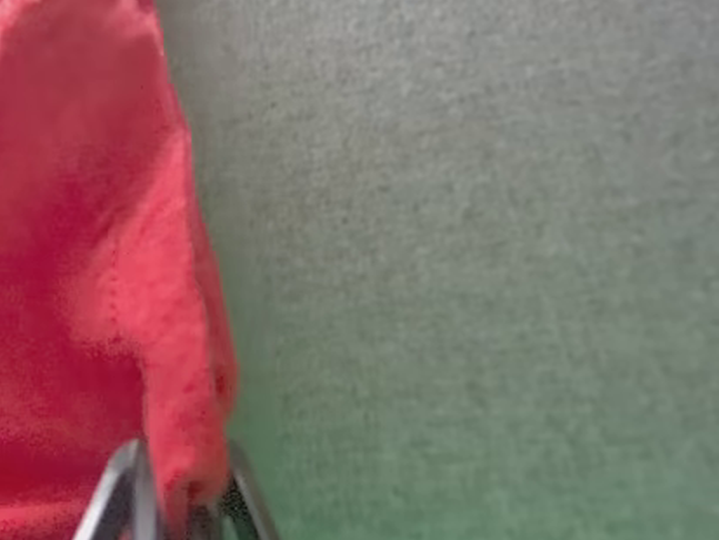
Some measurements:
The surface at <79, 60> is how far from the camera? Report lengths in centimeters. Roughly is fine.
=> About 11 centimeters from the camera.
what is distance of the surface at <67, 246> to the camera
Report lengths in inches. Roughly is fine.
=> The depth is 5 inches.
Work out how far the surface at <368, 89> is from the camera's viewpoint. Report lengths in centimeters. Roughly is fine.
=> 16 centimeters or so.
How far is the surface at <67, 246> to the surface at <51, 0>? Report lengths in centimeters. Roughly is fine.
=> 3 centimeters
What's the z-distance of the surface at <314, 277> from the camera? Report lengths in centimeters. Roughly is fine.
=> Roughly 14 centimeters.
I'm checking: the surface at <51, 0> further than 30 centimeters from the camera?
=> No
